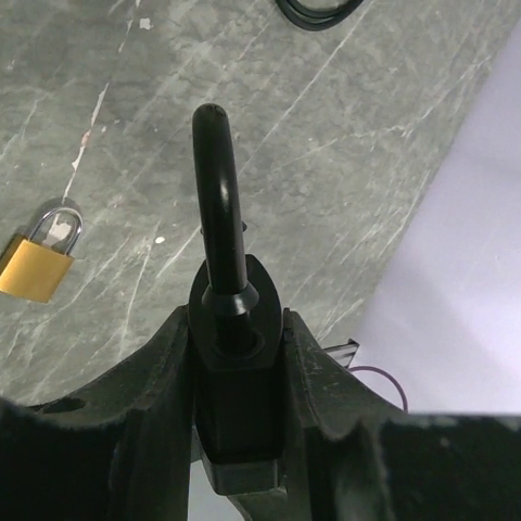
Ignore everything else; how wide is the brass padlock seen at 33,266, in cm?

3.4 centimeters.

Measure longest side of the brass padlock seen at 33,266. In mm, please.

57 millimeters.

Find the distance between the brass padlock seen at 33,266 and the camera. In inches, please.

10.0 inches.

